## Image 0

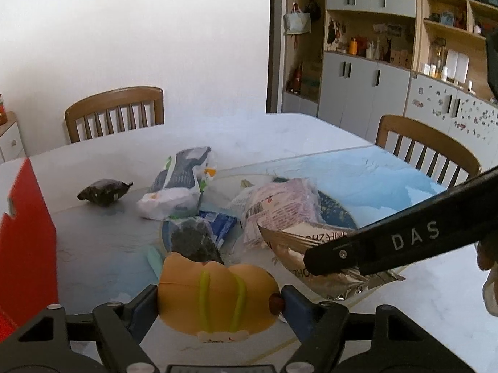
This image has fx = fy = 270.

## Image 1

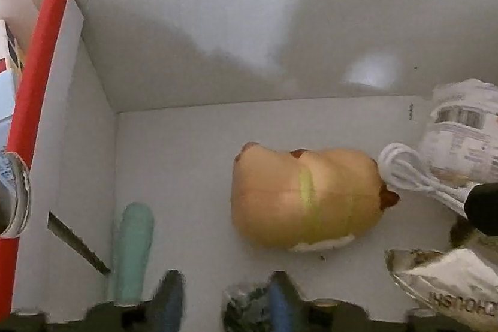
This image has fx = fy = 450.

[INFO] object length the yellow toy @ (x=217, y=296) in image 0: 6 centimetres
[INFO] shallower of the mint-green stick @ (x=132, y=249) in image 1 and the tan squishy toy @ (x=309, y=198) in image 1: the tan squishy toy
